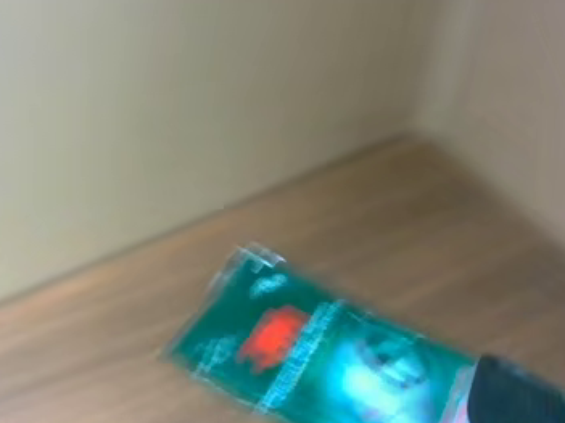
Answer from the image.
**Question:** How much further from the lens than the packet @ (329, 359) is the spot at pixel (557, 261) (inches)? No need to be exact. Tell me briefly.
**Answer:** Close to 3 in.

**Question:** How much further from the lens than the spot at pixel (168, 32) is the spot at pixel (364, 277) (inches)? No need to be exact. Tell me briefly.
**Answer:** Close to 5 in.

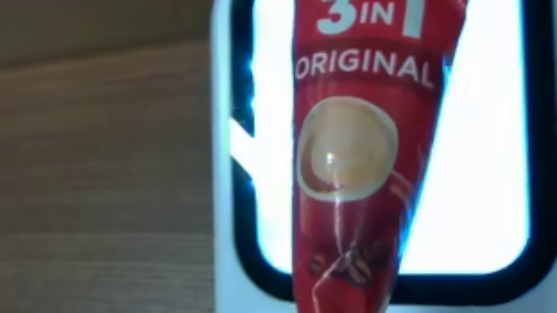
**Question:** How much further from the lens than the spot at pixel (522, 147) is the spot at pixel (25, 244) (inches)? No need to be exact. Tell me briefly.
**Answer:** Close to 6 in.

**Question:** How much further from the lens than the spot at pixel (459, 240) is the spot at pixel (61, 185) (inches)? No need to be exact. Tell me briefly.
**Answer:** Close to 6 in.

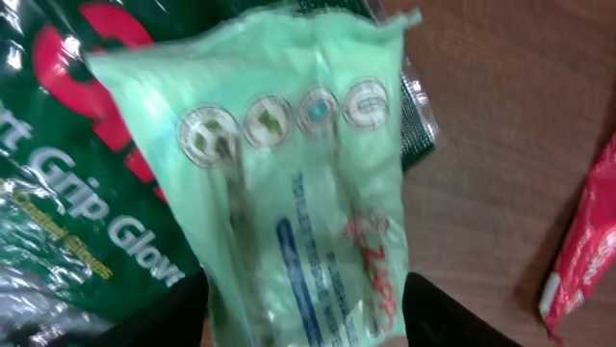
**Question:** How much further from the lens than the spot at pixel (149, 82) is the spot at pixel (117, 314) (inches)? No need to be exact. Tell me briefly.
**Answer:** Close to 1 in.

